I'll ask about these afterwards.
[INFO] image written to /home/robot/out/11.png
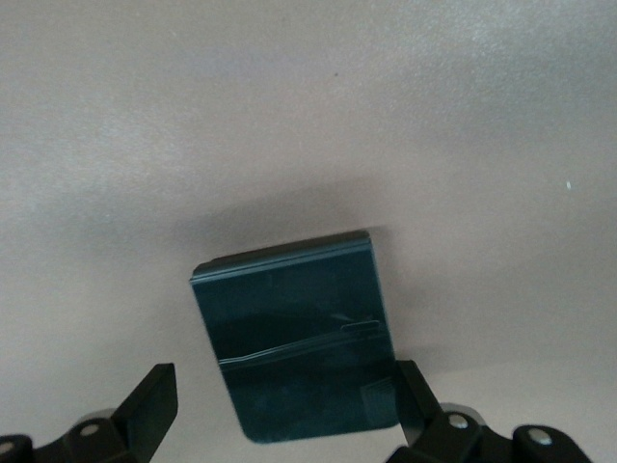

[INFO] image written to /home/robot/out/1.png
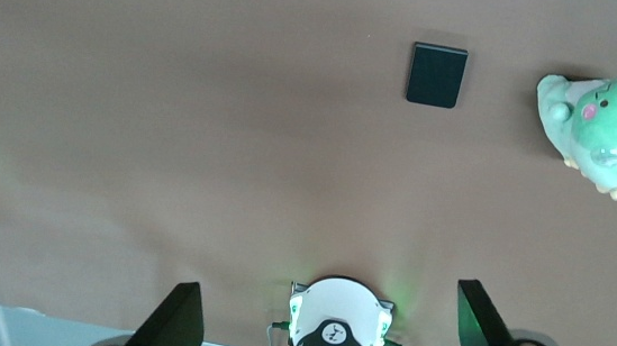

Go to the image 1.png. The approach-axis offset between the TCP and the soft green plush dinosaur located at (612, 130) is 28 centimeters.
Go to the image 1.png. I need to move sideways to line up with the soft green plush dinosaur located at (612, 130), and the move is 27 centimeters to the right.
